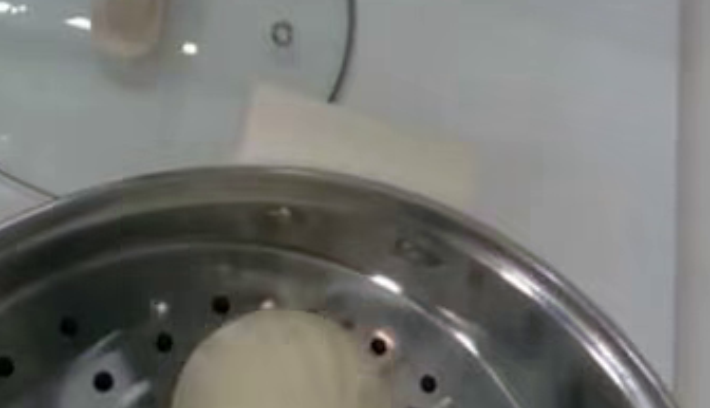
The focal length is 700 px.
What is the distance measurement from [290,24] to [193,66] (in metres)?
0.072

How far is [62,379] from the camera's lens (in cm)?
23.7

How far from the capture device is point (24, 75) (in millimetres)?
385

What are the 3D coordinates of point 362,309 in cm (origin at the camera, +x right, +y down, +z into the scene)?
(0.2, 4.1, 26.8)

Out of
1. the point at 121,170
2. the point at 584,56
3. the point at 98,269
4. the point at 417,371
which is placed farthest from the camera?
the point at 584,56

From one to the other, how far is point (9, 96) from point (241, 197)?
20.9cm

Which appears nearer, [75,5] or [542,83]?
[75,5]

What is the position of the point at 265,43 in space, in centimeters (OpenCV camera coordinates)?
(-5.8, -10.0, 44.7)

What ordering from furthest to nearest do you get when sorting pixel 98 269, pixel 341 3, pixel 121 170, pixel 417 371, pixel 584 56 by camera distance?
pixel 584 56
pixel 341 3
pixel 121 170
pixel 417 371
pixel 98 269

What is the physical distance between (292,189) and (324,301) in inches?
1.78

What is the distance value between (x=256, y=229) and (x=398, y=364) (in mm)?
75

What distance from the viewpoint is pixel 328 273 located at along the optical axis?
10.50 inches

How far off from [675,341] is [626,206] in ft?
0.318

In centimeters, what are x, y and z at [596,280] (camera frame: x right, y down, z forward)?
(15.8, 5.2, 48.3)

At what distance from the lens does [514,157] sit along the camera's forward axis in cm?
48.8

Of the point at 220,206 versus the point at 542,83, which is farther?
the point at 542,83

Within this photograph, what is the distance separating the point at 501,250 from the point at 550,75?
11.37 inches

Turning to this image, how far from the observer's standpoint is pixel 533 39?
0.519m

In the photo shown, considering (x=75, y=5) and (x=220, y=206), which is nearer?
(x=220, y=206)

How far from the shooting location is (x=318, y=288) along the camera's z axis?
26.5 cm

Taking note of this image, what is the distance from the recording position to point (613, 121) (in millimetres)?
523

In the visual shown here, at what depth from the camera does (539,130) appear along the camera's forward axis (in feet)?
1.643

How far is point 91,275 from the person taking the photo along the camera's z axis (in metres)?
0.242
